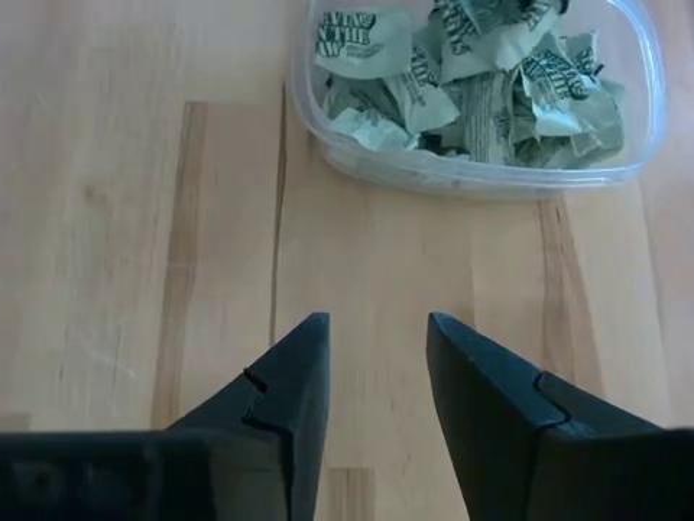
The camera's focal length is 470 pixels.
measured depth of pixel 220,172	206 mm
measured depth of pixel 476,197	215 mm
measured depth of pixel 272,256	200 mm
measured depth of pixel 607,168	178 mm
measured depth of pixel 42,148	200 mm
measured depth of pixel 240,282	196 mm
